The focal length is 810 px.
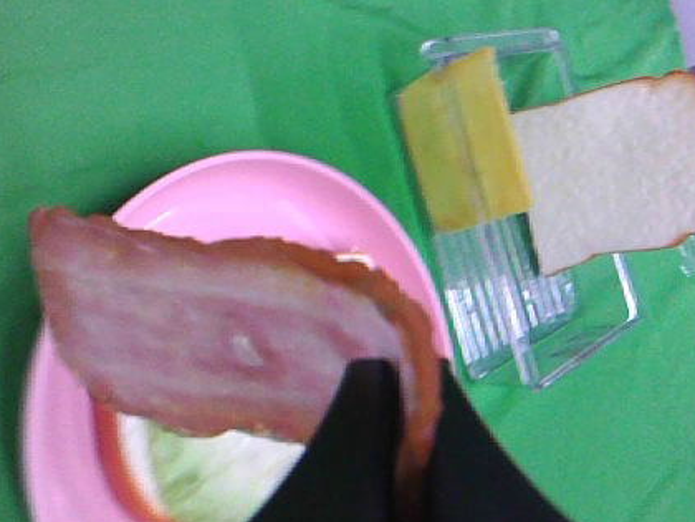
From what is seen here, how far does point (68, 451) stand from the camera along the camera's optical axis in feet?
0.987

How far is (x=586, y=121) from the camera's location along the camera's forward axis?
1.620ft

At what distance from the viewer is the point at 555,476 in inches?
20.00

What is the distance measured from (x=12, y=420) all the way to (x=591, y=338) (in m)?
0.332

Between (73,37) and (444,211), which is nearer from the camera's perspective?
(73,37)

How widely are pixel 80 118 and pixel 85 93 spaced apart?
11 mm

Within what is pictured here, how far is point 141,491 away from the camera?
1.005ft

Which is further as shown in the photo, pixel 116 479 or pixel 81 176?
pixel 81 176

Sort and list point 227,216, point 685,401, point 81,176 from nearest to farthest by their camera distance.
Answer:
point 81,176
point 227,216
point 685,401

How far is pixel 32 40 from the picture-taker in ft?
1.074

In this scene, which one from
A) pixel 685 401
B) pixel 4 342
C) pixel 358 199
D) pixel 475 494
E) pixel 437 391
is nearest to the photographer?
pixel 475 494

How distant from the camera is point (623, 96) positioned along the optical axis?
0.478 m

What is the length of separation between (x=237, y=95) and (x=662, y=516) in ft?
1.389

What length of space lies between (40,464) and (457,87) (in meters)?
0.267

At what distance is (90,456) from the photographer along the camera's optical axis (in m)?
0.310

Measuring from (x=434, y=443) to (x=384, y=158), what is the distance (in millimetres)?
370

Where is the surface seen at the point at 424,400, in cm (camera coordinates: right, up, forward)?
(1.0, -1.7, 10.2)

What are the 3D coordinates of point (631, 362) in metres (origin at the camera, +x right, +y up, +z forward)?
(0.207, -0.074, 0.595)

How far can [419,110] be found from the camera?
17.85 inches

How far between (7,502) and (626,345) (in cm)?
44.0

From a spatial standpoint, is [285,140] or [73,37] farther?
[285,140]

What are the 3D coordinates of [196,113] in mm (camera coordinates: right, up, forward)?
(-69, 67, 373)

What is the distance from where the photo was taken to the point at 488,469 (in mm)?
87
